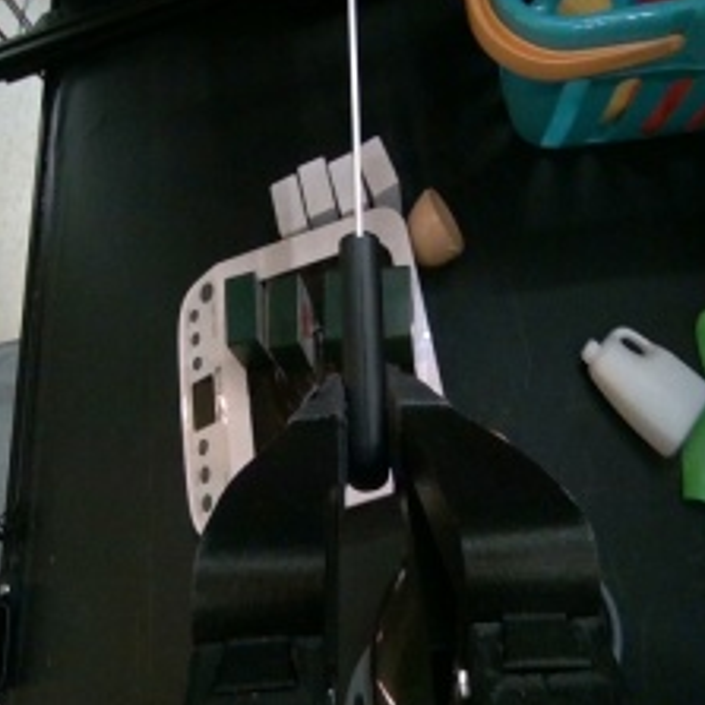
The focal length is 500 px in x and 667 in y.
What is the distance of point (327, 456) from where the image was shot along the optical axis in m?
0.097

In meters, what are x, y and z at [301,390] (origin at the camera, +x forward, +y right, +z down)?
(0.334, -0.034, 0.019)

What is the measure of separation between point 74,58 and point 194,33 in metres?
0.134

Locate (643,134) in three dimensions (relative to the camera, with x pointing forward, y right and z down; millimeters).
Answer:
(362, 212, -119)

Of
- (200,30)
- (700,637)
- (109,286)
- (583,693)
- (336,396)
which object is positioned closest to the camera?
(583,693)

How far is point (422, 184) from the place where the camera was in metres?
0.404

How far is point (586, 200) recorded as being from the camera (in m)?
0.380

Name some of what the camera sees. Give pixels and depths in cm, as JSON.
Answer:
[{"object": "white toy scale", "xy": [207, 346], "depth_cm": 35.8}]

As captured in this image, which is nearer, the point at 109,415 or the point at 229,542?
the point at 229,542

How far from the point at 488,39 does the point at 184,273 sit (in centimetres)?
26.5

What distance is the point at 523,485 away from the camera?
0.084 metres

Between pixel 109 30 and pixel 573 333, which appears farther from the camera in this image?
pixel 109 30

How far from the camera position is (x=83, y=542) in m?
0.354

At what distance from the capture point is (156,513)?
353 mm

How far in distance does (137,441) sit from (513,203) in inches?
12.59

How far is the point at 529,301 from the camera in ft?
1.194

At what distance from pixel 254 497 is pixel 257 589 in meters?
0.015

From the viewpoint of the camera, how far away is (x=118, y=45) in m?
0.502
